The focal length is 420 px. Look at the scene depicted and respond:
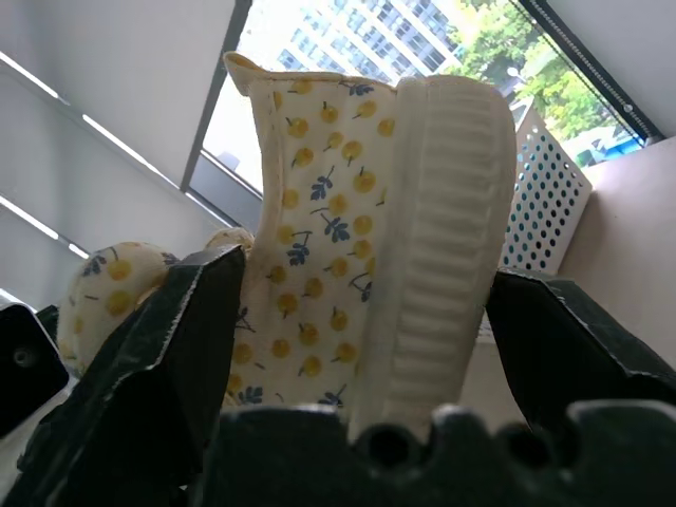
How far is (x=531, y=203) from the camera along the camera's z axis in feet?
1.605

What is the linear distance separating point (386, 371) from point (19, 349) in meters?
0.153

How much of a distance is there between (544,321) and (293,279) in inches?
2.36

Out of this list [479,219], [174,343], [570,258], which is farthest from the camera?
[570,258]

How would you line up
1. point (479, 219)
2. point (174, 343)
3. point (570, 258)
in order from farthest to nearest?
1. point (570, 258)
2. point (479, 219)
3. point (174, 343)

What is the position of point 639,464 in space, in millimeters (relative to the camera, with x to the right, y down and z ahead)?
(34, 24, 46)

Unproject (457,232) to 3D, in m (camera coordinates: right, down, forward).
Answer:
(0.027, -0.004, 0.089)

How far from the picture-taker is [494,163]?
9.3cm

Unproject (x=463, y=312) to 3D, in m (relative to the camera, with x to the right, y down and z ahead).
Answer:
(0.028, 0.013, 0.090)

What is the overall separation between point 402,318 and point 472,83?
5.6 cm

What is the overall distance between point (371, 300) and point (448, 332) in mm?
18

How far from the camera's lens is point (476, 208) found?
90 mm

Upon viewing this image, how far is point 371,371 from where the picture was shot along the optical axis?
0.094m

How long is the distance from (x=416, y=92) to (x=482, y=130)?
18 mm

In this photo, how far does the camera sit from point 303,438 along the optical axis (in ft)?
0.156

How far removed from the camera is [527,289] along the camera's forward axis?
8.1 cm

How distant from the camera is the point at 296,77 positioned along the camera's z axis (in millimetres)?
113

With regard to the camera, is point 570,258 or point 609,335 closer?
point 609,335

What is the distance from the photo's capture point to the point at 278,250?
112mm

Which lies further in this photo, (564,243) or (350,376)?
(564,243)

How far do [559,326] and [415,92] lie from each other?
0.196 ft

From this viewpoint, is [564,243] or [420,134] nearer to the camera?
[420,134]

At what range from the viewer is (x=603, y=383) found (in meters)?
0.063
